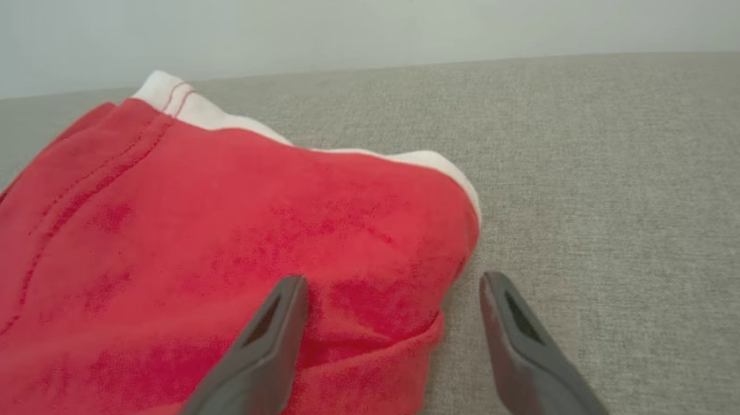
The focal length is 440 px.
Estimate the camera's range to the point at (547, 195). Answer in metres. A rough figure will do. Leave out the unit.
0.19
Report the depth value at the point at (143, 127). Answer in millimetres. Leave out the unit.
169
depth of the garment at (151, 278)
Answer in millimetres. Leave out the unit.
134
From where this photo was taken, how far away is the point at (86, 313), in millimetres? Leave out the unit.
130
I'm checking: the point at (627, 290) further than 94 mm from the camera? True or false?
true
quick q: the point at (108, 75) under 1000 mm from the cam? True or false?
true
